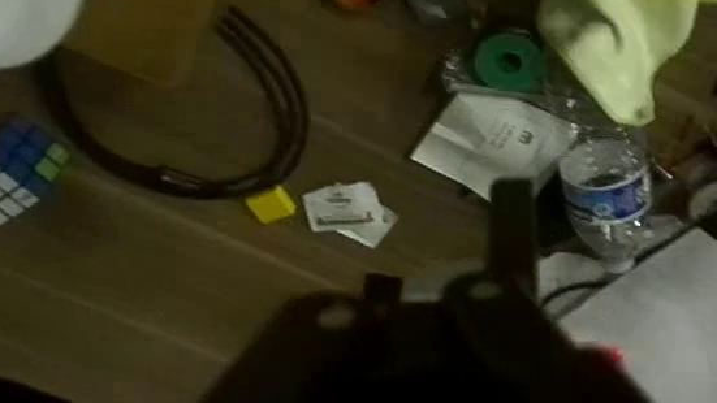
1. Does the surface at <17, 131> lie beyond 200 centimetres of the camera? True or false?
False
2. Checking: how far is the surface at <168, 372> from the surface at <216, 243> in cm?
20.3 centimetres
3. Looking at this photo, what's the depth of the surface at <355, 212> in cm?
80.8 centimetres
4. camera to the surface at <577, 267> distance pls
Give it in cm.
77.9 centimetres
5. Which lies at a shorter distance from the camera: the surface at <435, 212> or the surface at <168, 372>?
The surface at <435, 212>
6. Check if the surface at <216, 243> is closer to camera than the surface at <340, 338>. True or false?
False
